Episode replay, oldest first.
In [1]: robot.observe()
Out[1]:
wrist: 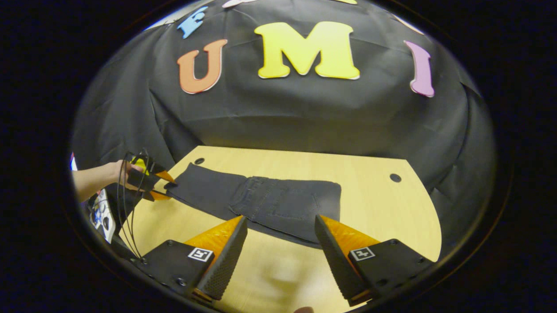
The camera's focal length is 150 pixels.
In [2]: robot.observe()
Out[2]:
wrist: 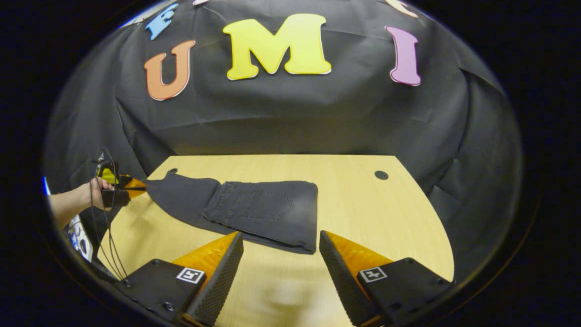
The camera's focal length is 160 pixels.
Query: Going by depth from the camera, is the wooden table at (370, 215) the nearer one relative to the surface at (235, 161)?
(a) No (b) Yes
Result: (b)
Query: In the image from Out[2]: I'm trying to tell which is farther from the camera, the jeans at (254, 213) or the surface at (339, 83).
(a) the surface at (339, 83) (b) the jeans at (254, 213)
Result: (a)
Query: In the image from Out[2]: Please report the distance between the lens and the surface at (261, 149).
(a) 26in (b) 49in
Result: (a)
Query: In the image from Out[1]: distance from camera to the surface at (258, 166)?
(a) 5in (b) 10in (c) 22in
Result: (c)
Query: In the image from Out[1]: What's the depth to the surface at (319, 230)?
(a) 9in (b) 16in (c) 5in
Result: (c)
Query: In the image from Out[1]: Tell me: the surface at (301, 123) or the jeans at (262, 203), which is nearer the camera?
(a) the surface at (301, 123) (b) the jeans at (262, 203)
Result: (b)
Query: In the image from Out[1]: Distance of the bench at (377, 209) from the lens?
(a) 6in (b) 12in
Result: (b)
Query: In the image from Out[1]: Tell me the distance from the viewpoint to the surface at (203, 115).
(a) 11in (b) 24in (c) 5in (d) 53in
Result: (b)
